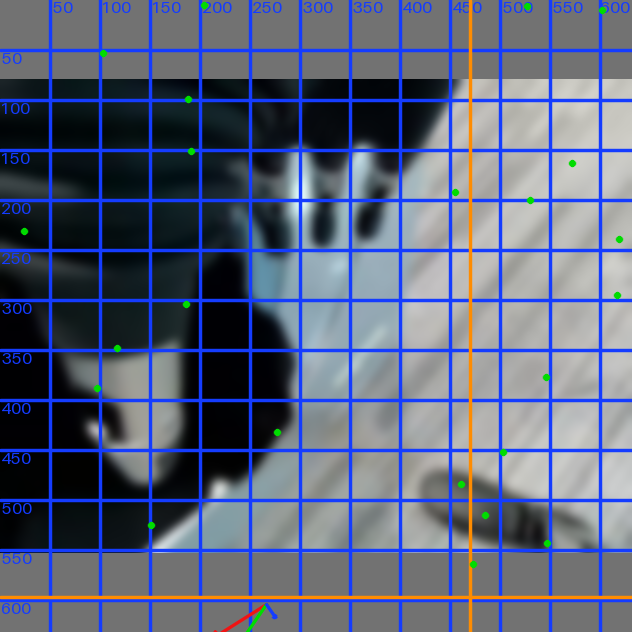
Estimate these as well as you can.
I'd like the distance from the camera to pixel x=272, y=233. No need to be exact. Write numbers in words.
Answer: one hundred forty-three millimetres
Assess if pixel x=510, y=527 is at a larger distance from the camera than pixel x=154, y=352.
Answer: yes
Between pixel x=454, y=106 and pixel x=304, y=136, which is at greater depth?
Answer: pixel x=454, y=106
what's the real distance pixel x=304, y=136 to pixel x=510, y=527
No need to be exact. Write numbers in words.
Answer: four hundred eighty-five millimetres
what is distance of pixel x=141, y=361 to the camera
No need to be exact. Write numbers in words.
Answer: sixty-one millimetres
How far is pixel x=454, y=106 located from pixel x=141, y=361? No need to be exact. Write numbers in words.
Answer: eight hundred eighty-four millimetres
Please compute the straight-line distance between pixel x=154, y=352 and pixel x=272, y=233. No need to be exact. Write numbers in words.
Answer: ninety-six millimetres
